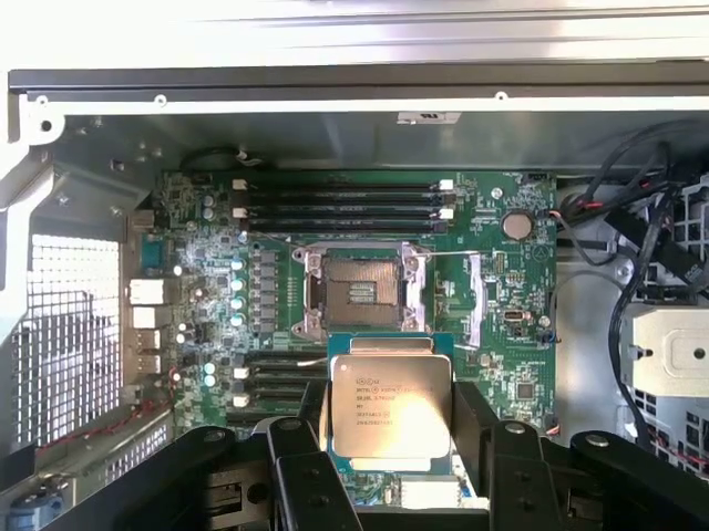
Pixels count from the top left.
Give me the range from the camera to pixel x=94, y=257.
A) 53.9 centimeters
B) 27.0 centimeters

B

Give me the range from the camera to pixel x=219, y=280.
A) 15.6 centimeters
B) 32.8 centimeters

B

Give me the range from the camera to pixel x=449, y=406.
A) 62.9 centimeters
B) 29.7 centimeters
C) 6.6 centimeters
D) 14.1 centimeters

D

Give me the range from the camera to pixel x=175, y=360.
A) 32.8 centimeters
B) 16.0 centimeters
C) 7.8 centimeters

A

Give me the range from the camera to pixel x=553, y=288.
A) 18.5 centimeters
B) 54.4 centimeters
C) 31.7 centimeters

C

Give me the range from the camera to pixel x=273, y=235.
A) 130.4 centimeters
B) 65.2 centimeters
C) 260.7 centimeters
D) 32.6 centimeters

D

